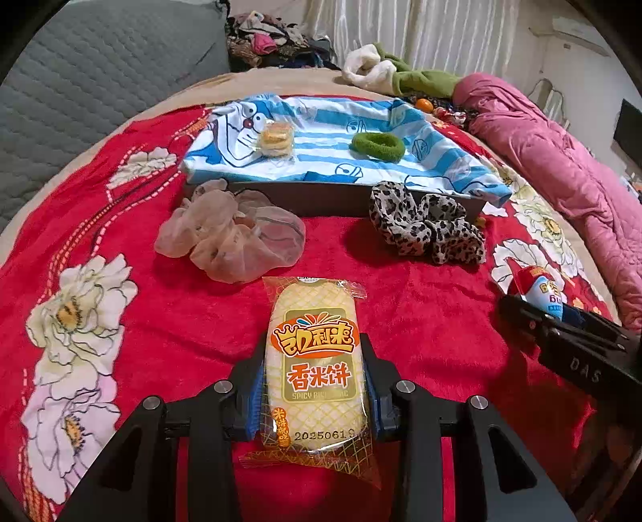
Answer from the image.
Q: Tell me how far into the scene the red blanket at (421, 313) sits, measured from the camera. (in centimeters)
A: 14.9
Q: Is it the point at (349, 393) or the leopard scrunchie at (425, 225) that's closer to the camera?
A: point at (349, 393)
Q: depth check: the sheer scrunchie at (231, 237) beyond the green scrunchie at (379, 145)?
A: No
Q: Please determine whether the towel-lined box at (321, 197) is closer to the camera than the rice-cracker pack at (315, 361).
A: No
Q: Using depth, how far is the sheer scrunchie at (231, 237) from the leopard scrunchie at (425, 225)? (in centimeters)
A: 14.0
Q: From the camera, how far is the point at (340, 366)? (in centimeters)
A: 9.0
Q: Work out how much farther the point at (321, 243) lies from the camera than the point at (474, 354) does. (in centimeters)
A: 6.1
